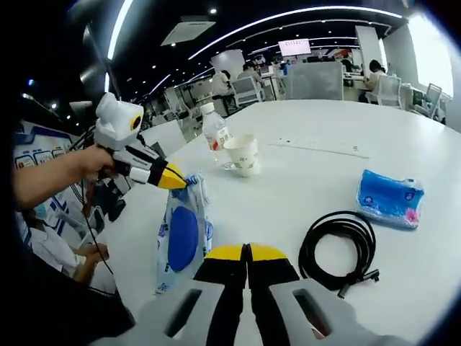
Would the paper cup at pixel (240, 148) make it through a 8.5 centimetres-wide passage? Yes.
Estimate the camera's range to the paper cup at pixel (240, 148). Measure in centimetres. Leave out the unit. 31.6
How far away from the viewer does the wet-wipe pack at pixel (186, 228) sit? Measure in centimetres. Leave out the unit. 21.8
